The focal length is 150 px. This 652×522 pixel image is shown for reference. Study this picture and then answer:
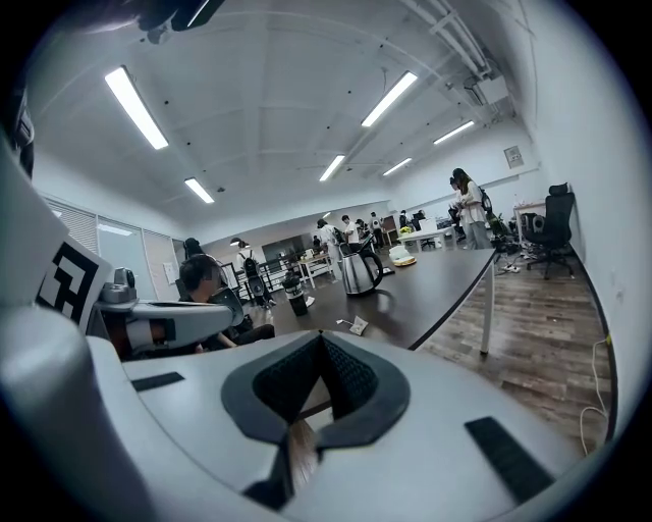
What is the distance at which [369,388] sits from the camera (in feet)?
0.201

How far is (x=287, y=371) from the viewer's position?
2.88 inches

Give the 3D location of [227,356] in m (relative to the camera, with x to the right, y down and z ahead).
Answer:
(-0.050, 0.050, 0.064)

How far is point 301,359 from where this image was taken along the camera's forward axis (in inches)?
3.29

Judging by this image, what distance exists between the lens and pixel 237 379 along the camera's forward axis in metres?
0.050

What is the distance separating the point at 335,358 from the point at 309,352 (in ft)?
0.057

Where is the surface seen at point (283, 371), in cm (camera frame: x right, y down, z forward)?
(-2.2, 6.0, 7.1)

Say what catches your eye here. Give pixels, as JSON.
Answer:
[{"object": "dark bottle", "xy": [297, 299]}, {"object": "kettle", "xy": [357, 272]}, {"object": "tea bag", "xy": [357, 327]}]

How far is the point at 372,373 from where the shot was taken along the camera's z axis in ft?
0.203

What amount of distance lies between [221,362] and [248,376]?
1.7 cm

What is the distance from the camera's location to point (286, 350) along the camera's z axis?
78mm

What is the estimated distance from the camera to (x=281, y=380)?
0.069 metres

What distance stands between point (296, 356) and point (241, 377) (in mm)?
35

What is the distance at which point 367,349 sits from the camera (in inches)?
3.16
